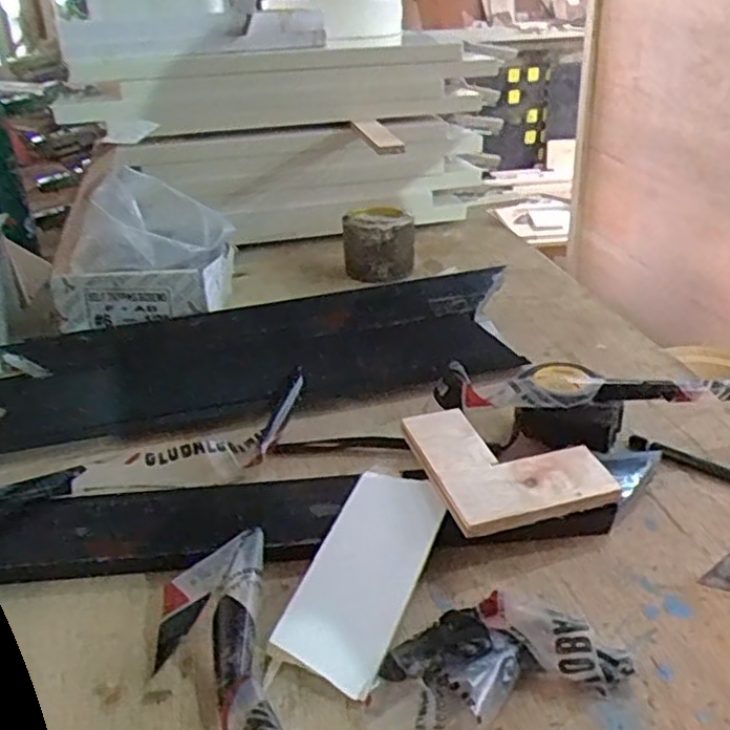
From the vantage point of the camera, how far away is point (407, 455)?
0.460m

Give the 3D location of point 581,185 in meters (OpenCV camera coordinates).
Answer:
(0.510, -0.423, 1.707)

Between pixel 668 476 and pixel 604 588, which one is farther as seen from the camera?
pixel 668 476

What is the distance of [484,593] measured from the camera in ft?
1.159

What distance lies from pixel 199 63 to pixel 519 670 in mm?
656

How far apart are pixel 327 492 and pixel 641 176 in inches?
51.78

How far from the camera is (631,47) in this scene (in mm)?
1438

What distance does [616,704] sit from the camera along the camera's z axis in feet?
0.975

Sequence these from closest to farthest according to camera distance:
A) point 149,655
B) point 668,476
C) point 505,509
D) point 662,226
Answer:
point 149,655 < point 505,509 < point 668,476 < point 662,226

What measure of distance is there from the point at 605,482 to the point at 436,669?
0.145 metres

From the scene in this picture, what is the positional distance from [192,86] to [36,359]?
0.378 meters

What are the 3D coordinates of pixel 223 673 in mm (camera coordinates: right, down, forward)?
(-58, 126, 297)

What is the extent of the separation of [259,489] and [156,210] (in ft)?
1.111

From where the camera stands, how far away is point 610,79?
4.916ft

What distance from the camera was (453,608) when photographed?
345mm

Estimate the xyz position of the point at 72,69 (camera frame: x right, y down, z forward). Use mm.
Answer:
(-294, -297, 730)

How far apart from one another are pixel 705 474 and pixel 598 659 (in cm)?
17.3

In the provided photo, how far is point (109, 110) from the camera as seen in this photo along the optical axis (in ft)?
2.419

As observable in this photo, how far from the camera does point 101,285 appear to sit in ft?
1.869

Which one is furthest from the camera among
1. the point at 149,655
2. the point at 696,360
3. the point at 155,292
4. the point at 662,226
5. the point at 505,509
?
the point at 662,226

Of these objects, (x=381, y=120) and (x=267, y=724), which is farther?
(x=381, y=120)

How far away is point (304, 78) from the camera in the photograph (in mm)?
766
